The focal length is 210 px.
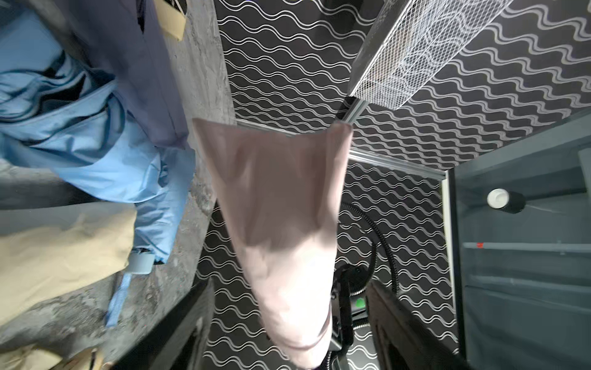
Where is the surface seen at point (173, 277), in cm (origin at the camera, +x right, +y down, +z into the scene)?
(-28.0, 22.8, 49.4)

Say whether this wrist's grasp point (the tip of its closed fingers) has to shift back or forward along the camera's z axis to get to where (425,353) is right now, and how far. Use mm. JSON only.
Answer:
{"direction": "back", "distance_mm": 39}

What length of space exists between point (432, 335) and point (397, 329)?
0.035 feet

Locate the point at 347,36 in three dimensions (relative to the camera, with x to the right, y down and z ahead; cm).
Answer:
(12.7, -29.4, 46.8)

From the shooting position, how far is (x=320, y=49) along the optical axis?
50.6cm

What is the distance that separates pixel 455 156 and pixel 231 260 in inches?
36.98

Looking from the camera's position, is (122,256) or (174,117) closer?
(122,256)

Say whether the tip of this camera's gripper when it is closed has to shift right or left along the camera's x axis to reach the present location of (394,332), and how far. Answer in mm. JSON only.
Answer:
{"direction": "right", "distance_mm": 36}

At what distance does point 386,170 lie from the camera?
0.94 m

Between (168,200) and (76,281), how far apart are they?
0.13 meters

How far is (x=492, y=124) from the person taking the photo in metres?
0.64

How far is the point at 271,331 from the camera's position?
154 millimetres

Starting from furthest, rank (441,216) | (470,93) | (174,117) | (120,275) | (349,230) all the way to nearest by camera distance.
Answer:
(441,216) → (349,230) → (470,93) → (120,275) → (174,117)

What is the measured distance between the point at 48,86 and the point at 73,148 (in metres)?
0.04

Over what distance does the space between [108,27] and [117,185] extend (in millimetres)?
119

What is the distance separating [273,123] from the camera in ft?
2.74

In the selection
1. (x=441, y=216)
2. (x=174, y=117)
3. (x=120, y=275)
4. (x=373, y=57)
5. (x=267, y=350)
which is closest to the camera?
(x=174, y=117)

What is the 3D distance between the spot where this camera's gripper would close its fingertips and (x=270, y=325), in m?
0.07

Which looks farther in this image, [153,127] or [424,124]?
[424,124]

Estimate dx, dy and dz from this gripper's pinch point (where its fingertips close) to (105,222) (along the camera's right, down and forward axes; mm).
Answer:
(-167, -11, 90)

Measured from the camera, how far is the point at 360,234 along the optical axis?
0.81m

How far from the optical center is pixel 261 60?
0.56m

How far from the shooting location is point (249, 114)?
80.1 centimetres

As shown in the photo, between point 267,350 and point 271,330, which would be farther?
point 267,350

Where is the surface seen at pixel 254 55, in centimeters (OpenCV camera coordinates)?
(-9.7, -29.9, 55.1)

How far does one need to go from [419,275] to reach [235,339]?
2.274ft

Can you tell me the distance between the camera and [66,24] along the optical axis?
0.510 ft
